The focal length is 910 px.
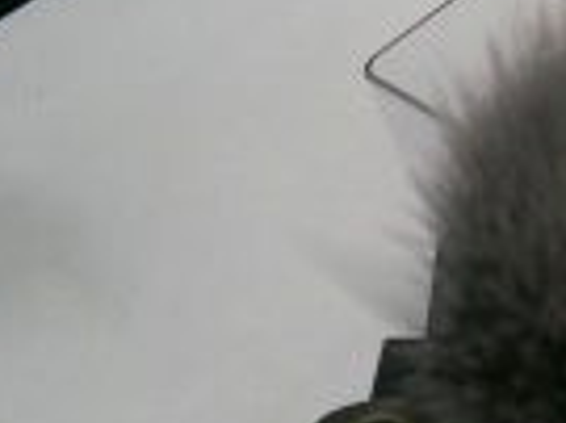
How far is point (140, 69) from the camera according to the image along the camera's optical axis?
0.500 m

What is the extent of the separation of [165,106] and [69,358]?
0.145 metres

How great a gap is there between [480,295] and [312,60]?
39.5cm

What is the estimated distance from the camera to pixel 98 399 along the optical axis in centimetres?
35.7

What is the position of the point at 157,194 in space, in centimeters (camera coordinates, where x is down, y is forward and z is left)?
(-0.7, 42.7, 5.2)

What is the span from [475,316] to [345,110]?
1.166 feet

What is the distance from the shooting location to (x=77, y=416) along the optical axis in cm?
35.5

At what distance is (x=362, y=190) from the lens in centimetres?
38.0

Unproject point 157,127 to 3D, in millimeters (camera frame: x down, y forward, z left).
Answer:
(-39, 461, 56)

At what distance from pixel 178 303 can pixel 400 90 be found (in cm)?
14.9

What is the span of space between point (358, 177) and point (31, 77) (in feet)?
0.733

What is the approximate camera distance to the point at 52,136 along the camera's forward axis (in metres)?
0.485

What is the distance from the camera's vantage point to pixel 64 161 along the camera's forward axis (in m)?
0.469

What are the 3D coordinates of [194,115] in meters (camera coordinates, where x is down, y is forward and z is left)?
(-0.046, 0.457, 0.039)

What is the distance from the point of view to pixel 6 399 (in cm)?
37.5

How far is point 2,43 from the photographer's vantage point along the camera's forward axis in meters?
0.566

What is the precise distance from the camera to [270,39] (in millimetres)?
480
